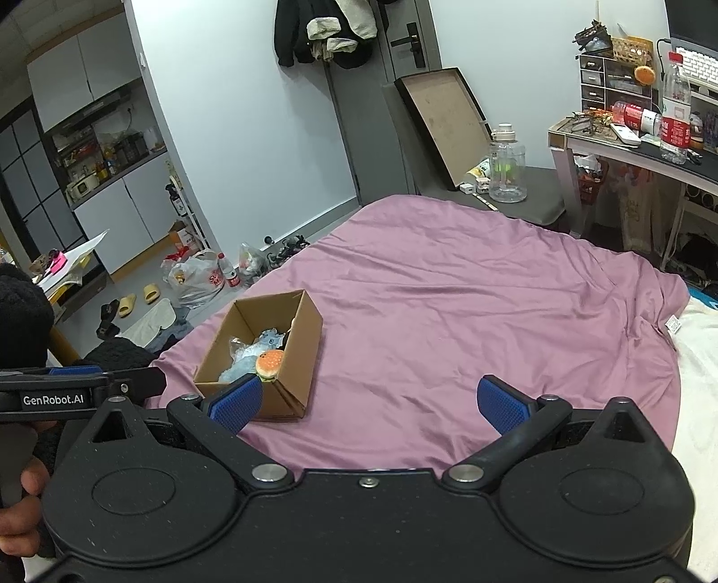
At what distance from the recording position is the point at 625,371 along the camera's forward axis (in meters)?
0.365

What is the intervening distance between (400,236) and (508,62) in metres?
0.796

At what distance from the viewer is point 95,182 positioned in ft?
5.966

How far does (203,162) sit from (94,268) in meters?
1.995

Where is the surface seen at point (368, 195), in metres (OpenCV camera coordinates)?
(-0.007, -0.608, 1.969)

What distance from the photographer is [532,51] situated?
793 mm

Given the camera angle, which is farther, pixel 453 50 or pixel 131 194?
pixel 131 194

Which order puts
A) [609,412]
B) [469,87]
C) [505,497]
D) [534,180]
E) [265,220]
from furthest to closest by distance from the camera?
[265,220] → [469,87] → [534,180] → [609,412] → [505,497]

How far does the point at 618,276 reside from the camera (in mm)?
515

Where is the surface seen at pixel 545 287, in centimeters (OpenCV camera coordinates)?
(31.6, -1.4, 54.4)

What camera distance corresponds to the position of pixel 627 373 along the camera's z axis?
0.360 m

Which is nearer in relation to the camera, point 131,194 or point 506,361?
point 506,361

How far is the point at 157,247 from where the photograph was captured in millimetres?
2285

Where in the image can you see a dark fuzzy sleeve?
(23, 314)

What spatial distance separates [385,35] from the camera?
114.4 centimetres

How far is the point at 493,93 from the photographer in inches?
40.03

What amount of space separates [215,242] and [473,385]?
4.973 feet

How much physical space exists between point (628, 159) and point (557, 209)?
336mm
